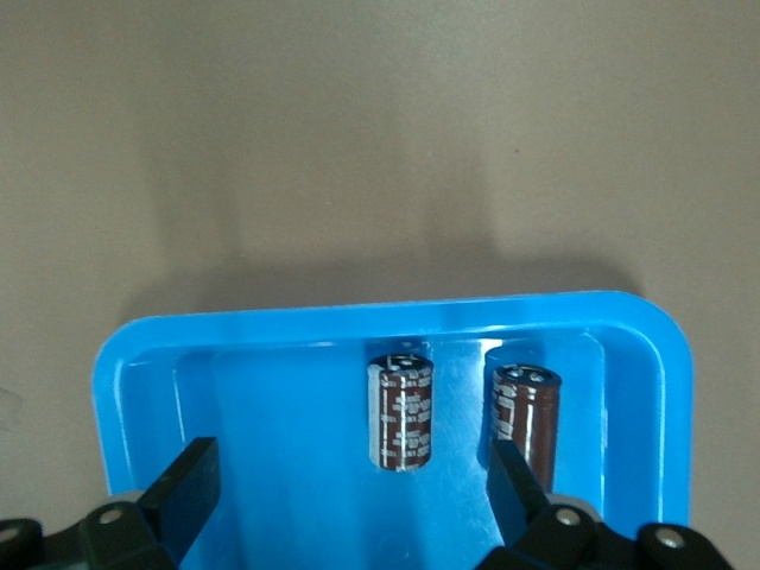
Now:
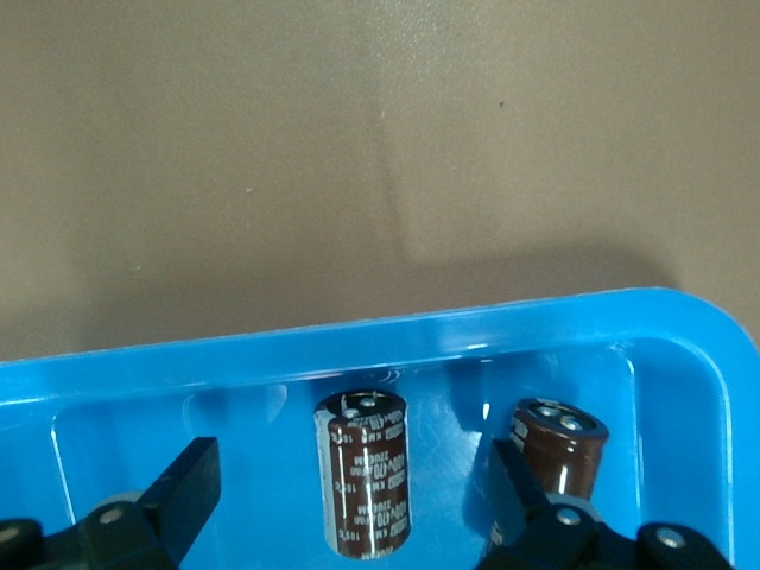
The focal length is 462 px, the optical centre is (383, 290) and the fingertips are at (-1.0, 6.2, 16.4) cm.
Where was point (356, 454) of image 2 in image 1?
[397, 395]
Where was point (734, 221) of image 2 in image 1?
[686, 246]
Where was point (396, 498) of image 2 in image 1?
[422, 429]
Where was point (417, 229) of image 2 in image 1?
[449, 239]
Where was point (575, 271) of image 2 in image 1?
[565, 276]
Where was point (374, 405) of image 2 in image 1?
[411, 364]
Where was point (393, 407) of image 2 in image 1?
[425, 366]
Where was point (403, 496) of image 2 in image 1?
[427, 430]
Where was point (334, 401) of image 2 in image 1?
[382, 360]
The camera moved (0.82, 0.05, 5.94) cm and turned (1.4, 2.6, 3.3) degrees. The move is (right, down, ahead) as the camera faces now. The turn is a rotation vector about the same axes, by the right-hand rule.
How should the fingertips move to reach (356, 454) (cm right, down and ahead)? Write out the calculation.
Same point in image 1: (397, 395)
Lens distortion: small
With the camera's turn undone = (397, 395) rotated by (-1.4, -2.6, -3.3) degrees = (382, 406)
Shift in y = 406 - 454 = -48 px
Pixels from centre = 406 - 290 = 116 px
Depth = (focal length · move down - pixels from centre · move ahead) / shift = (462 · 0.05 - 116 · 5.94) / (-48) = (23.1 - 689.04) / (-48) = -665.94 / (-48) = 13.9 cm
Right of the camera = (x - centre x) · depth / focal length = (356 - 383) · 13.9 / 462 = -0.8 cm
Down from the camera = (y - centre y) · depth / focal length = (454 - 290) · 13.9 / 462 = 4.9 cm
From the fingertips = (right, down, depth) - fingertips = (-0.8, 4.9, 13.9) - (-1.0, 6.2, 16.4) = (0.2, -1.3, -2.5) cm
Would closing now pinch that exact spot? maybe
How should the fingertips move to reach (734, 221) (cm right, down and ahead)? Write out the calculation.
Same point in image 1: (686, 246)
Lens distortion: small
With the camera's turn undone = (686, 246) rotated by (-1.4, -2.6, -3.3) degrees = (654, 242)
Shift in x = 654 - 734 = -80 px
Pixels from centre = 654 - 383 = 271 px
Depth = (focal length · move right - pixels from centre · move ahead) / shift = (462 · 0.82 - 271 · 5.94) / (-80) = (378.84 - 1609.74) / (-80) = -1230.9 / (-80) = 15.4 cm
Right of the camera = (x - centre x) · depth / focal length = (734 - 383) · 15.4 / 462 = 11.7 cm
Down from the camera = (y - centre y) · depth / focal length = (221 - 290) · 15.4 / 462 = -2.3 cm
From the fingertips = (right, down, depth) - fingertips = (11.7, -2.3, 15.4) - (-1.0, 6.2, 16.4) = (12.7, -8.5, -1.0) cm
Would closing now pinch that exact spot? no
